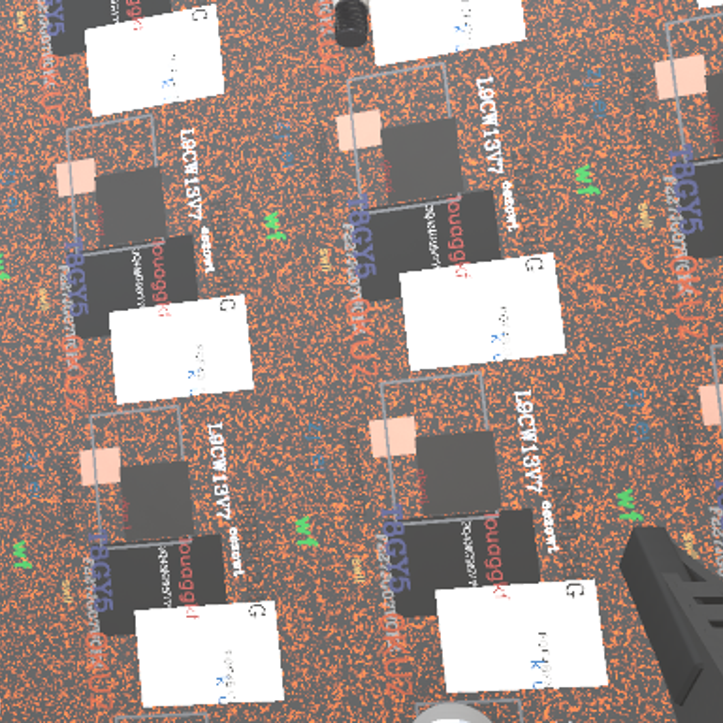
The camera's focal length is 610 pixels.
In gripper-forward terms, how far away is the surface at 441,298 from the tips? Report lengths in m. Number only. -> 0.22
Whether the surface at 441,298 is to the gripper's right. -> yes
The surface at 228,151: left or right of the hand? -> left
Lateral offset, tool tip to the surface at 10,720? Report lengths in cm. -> 19 left
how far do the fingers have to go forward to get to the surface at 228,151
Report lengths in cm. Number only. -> 28
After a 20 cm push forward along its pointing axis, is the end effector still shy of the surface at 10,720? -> no
